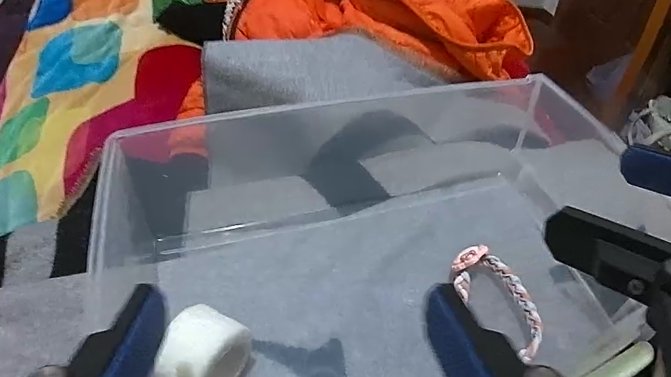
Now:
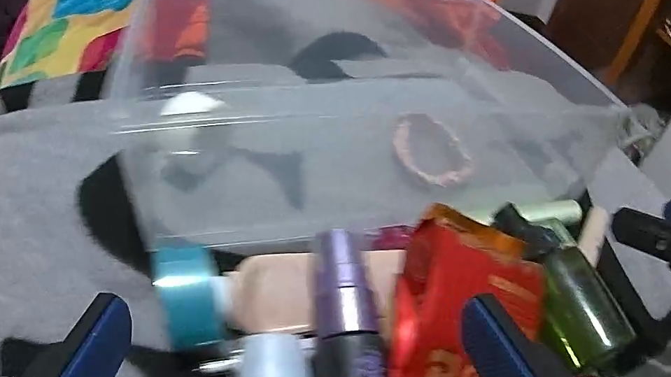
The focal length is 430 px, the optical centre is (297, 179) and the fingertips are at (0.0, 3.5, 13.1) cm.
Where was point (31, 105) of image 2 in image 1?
[6, 278]
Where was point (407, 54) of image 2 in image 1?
[449, 141]
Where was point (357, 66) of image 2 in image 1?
[391, 167]
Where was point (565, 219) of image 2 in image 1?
[636, 372]
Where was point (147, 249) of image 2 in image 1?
out of view
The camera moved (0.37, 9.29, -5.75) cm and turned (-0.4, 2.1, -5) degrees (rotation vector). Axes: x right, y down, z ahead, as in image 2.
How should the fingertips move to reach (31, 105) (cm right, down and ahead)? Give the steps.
Match in image 1: (6, 278)
Lens distortion: too large to triangulate
Depth by eye ≈ 26.4 cm
Right of the camera ≈ -19.2 cm
Down from the camera ≈ -5.3 cm
From the fingertips = (right, down, depth) − fingertips = (-19.2, -5.3, 26.4) − (0.0, 3.5, 13.1) = (-19.2, -8.8, 13.3) cm
Is that point where the fingertips would close? no
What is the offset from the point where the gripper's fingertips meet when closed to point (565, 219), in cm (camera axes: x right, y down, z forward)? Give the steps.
Match in image 1: (636, 372)
Lens distortion: too large to triangulate
Depth by eye ≈ 22.4 cm
Right of the camera ≈ 16.3 cm
Down from the camera ≈ 2.5 cm
From the fingertips = (right, down, depth) − fingertips = (16.3, 2.5, 22.4) − (0.0, 3.5, 13.1) = (16.3, -1.0, 9.3) cm
Is that point where the fingertips would close? no
